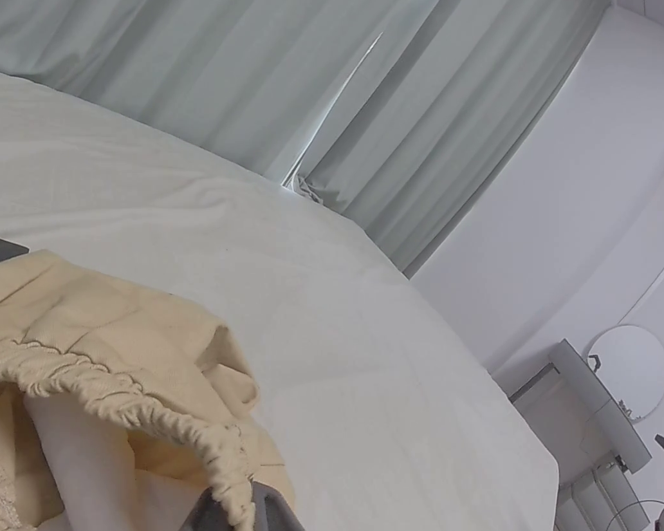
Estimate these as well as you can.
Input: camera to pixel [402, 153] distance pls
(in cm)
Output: About 173.2 centimeters from the camera.
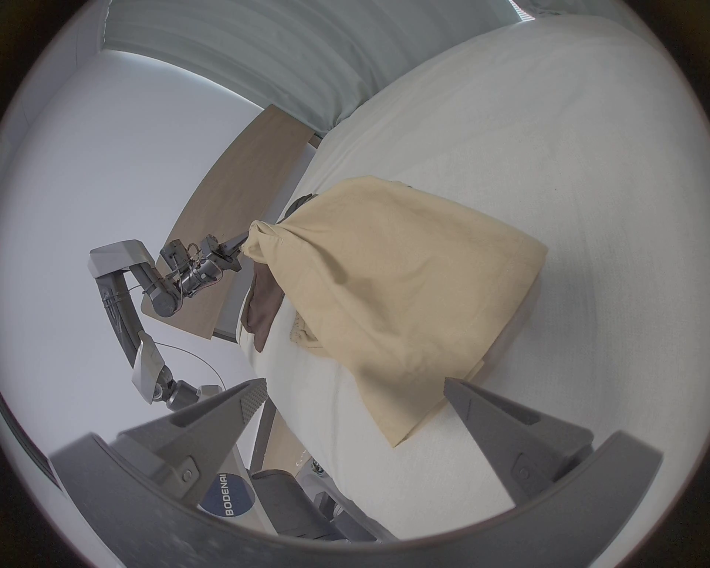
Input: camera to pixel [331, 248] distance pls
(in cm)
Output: About 24.1 centimeters from the camera.
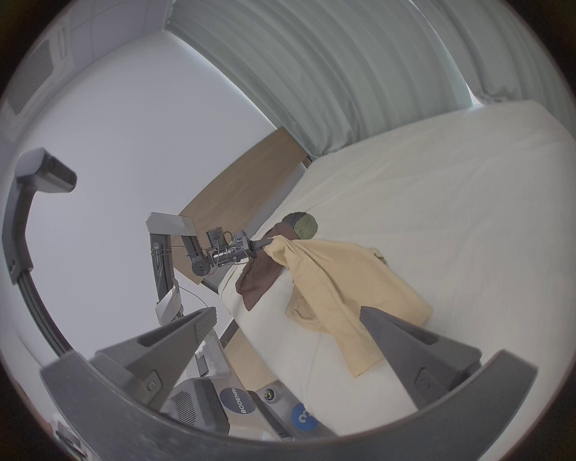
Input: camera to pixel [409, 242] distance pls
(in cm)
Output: About 33.7 centimeters from the camera.
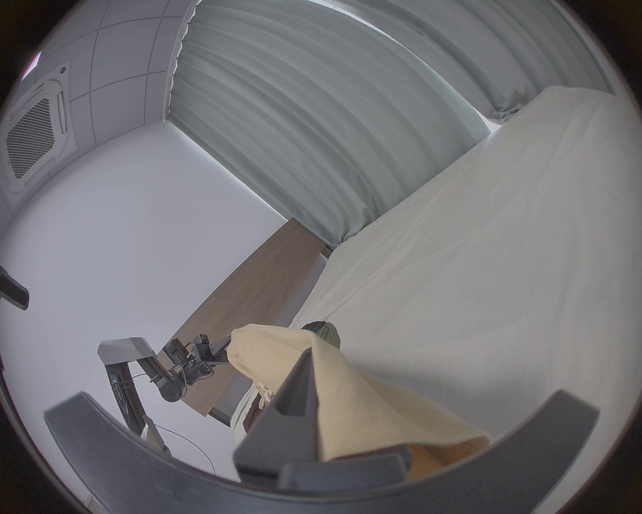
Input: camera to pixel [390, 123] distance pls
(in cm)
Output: About 78.4 centimeters from the camera.
